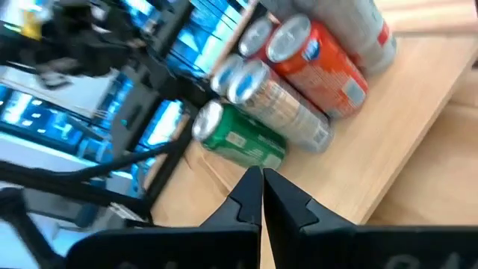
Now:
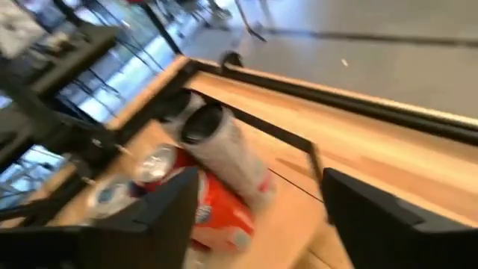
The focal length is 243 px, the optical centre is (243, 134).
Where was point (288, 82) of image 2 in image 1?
out of view
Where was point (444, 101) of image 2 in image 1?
out of view
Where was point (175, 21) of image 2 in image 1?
out of view
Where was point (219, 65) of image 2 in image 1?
out of view
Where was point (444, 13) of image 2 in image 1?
out of view
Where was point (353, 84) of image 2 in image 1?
out of view
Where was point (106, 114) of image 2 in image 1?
hidden
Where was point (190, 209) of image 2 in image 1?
on the gripper
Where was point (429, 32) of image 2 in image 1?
out of view
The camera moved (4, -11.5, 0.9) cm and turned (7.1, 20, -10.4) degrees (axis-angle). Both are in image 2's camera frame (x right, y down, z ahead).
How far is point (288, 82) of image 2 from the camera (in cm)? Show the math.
In image 1: out of view, so can't triangulate
Depth by eye: about 51.6 cm
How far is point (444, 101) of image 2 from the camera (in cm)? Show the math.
In image 1: out of view, so can't triangulate
Depth by eye: about 128.5 cm
